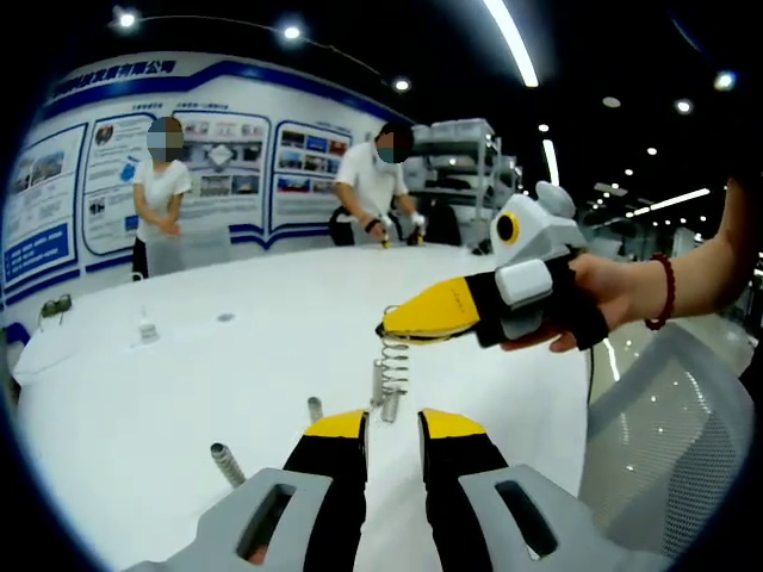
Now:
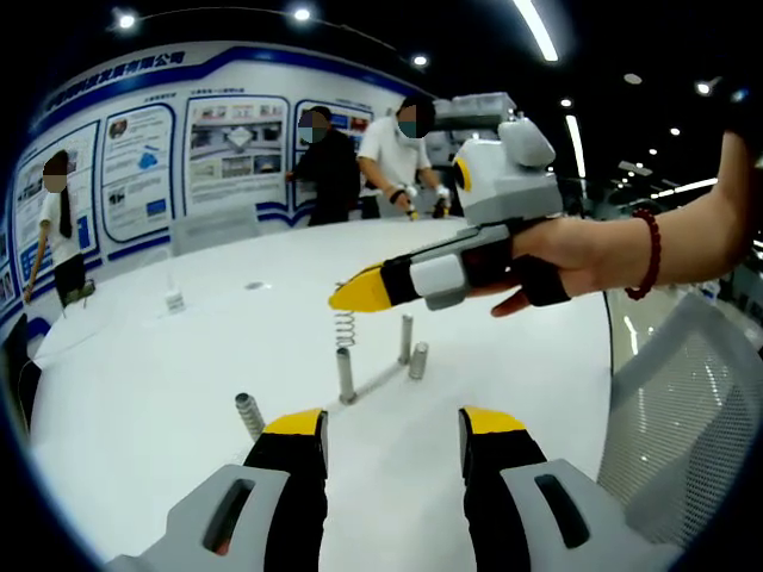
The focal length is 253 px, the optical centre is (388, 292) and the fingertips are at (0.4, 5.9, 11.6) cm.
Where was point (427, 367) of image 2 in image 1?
[400, 410]
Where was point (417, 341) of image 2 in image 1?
[388, 383]
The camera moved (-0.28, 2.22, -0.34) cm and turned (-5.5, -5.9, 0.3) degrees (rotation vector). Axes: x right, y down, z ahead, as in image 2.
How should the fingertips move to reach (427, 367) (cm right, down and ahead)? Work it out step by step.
In image 1: (400, 410)
Lens distortion: too large to triangulate
Depth by eye ≈ 27.1 cm
Right of the camera ≈ 4.4 cm
Down from the camera ≈ 8.3 cm
Offset = (right, down, depth) - fingertips = (4.4, 8.3, 27.1) - (0.4, 5.9, 11.6) = (4.0, 2.4, 15.5) cm
Between the fingers? no
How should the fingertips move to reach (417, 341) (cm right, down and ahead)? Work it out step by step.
In image 1: (388, 383)
Lens distortion: too large to triangulate
Depth by eye ≈ 31.8 cm
Right of the camera ≈ 3.8 cm
Down from the camera ≈ 6.3 cm
Offset = (right, down, depth) - fingertips = (3.8, 6.3, 31.8) - (0.4, 5.9, 11.6) = (3.4, 0.4, 20.2) cm
Between the fingers? no
